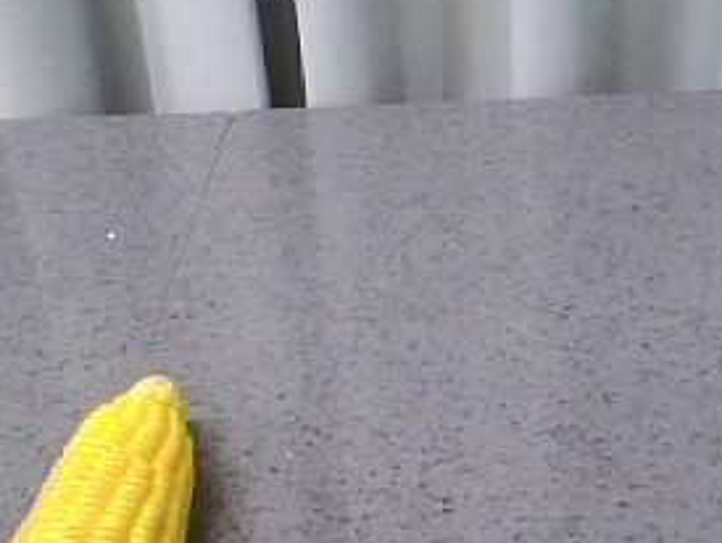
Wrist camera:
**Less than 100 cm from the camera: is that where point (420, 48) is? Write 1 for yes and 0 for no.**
1

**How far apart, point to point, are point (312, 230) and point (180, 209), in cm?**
7.0 cm

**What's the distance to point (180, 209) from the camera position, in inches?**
24.4 in

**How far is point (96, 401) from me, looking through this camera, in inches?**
19.2 in

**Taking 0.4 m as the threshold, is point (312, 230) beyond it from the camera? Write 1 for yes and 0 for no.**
1

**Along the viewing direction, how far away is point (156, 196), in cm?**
63.3 cm

